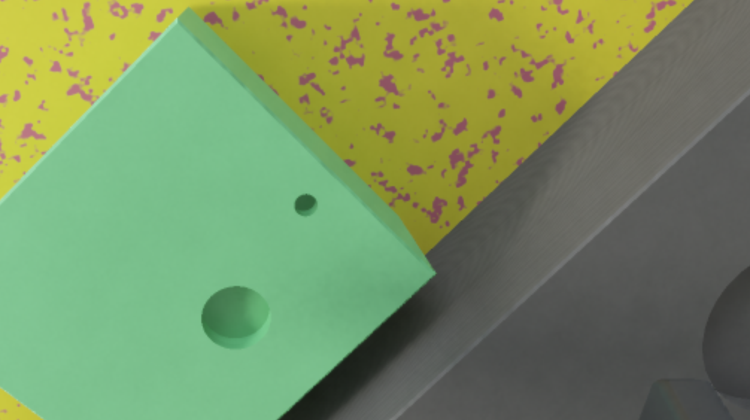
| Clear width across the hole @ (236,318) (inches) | 0.5 in |
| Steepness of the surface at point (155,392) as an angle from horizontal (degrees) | 0° |
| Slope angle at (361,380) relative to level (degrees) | 90° |
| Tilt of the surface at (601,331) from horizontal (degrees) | 0° |
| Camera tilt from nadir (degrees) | 20° |
